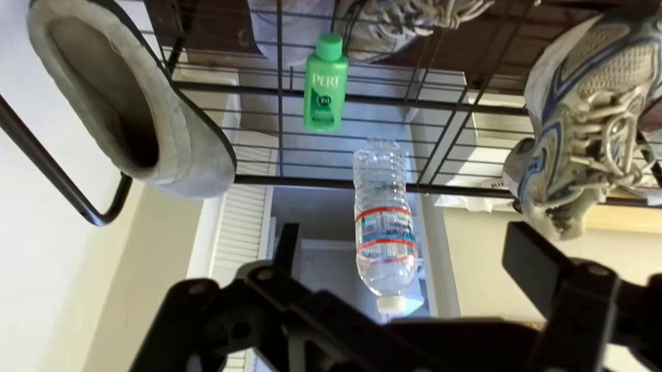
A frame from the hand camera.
The spot at 60,242 and the sneaker at 595,123 differ in depth, and the closer of them is the sneaker at 595,123.
The spot at 186,48 sits 68.4 cm from the camera.
The distance from the camera to the green bottle at 325,85 is 36.0 cm.
A string stretched from the sneaker at 595,123 to the green bottle at 325,85 would measure 24.5 cm.
